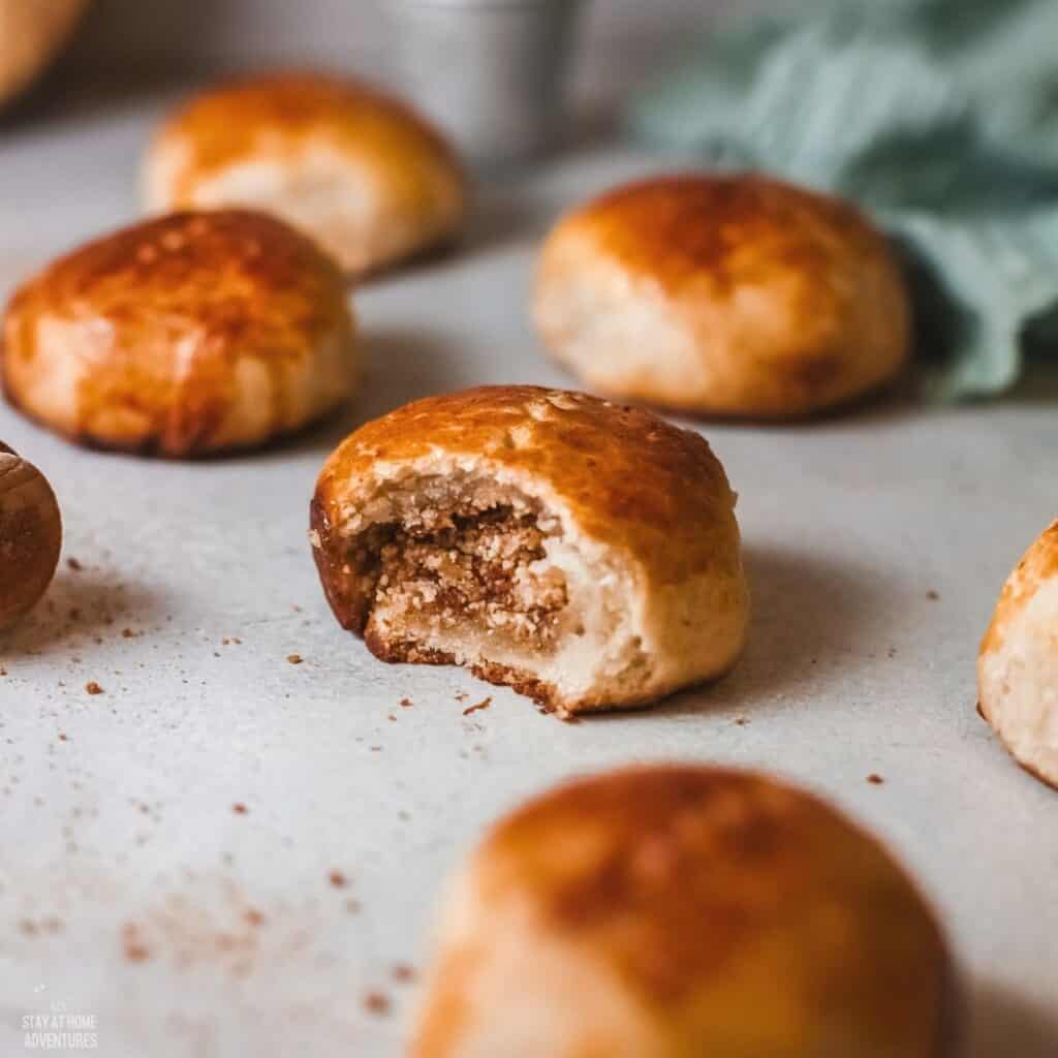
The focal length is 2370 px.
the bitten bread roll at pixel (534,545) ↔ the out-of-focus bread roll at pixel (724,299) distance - 98 millimeters
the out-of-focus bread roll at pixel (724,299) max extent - 66 millimeters
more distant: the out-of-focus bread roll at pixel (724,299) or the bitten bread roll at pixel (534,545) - the out-of-focus bread roll
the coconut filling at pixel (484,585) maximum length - 40 millimeters
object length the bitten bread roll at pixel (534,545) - 61 millimeters
